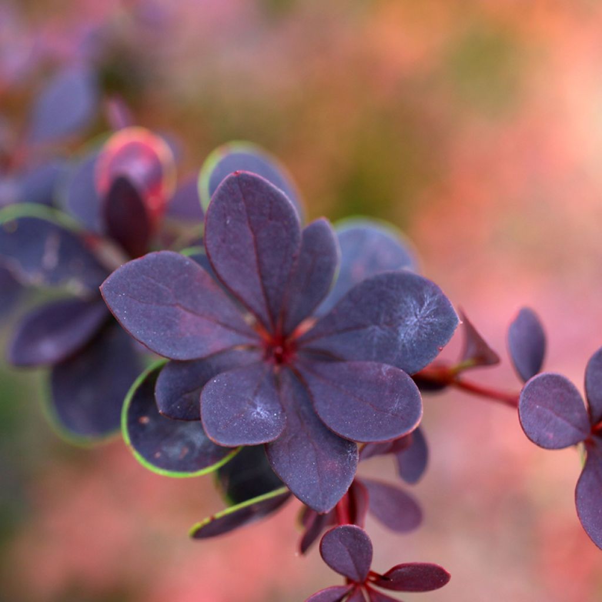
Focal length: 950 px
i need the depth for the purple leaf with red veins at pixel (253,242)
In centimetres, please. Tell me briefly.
It's roughly 12.2 cm from the lens.
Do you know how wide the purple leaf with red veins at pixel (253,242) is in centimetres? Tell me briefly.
1.2 cm, roughly.
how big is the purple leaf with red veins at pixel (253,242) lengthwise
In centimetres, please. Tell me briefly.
around 2.1 cm
